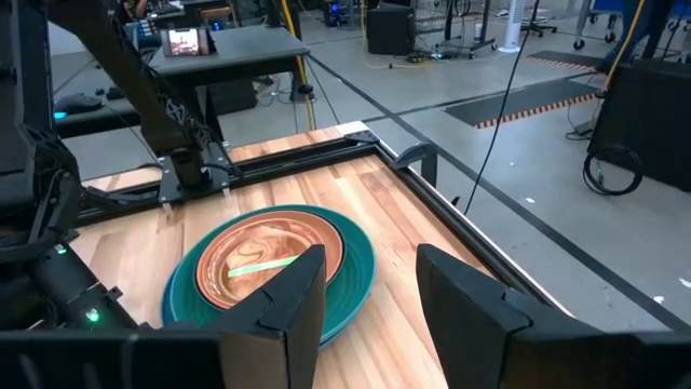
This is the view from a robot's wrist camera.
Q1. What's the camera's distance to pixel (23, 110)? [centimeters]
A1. 27.0

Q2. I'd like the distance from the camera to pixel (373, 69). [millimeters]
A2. 3901

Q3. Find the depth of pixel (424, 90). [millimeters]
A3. 3277

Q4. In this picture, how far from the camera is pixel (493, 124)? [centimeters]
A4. 259.0

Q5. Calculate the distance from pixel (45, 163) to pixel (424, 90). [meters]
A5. 3.315

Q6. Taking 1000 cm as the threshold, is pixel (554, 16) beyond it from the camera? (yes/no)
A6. No

